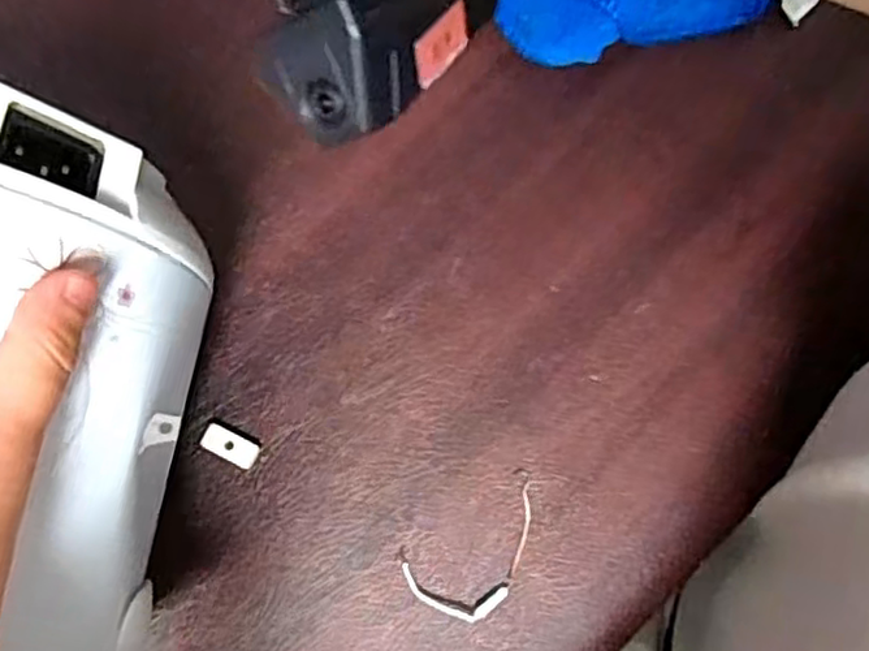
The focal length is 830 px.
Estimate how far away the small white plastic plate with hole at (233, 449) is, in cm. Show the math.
Endpoints: (204, 432), (256, 460)
Real size ≈ 2.8 cm
Size in the image = √((256 − 204)² + (460 − 432)²) = 59 px
Depth = focal length × real size ÷ size in the image = 830 × 2.8 ÷ 59 = 39.4 cm
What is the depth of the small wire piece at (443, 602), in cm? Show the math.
Endpoints: (404, 578), (531, 506)
Real size ≈ 6.6 cm
Size in the image = √((531 − 404)² + (578 − 506)²) = 146 px
Depth = focal length × real size ÷ size in the image = 830 × 6.6 ÷ 146 = 37.5 cm
